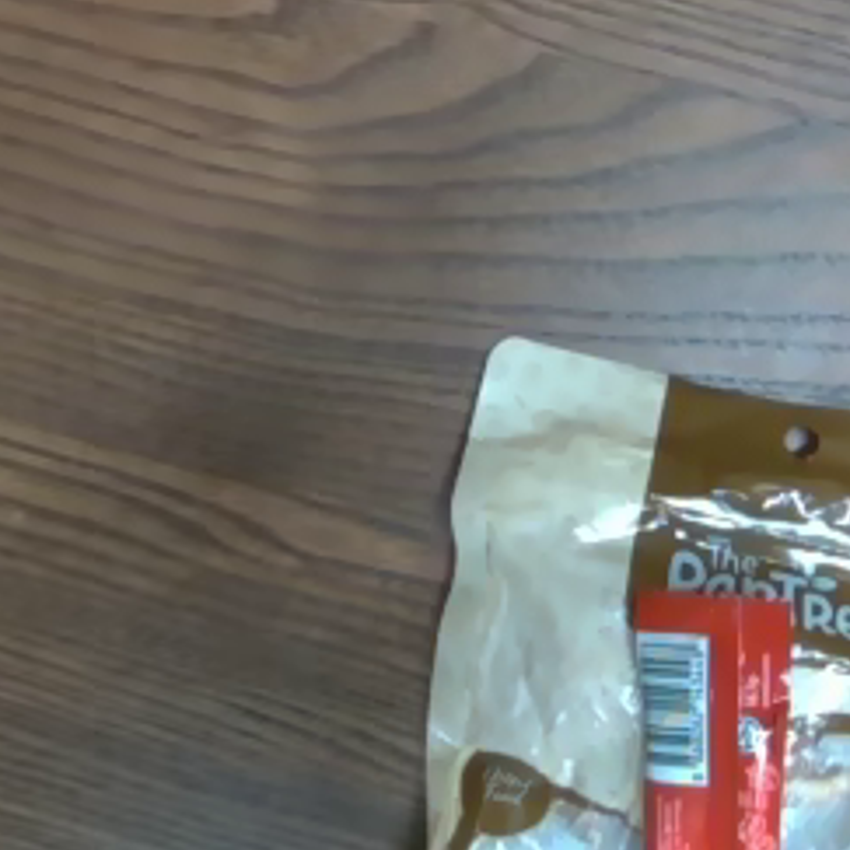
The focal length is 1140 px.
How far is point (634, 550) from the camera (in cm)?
25.9
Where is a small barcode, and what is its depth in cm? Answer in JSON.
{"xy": [676, 655], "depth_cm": 24.9}
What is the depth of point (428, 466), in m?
0.284
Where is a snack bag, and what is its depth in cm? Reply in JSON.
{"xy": [645, 484], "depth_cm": 26.5}
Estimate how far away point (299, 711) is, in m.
0.290
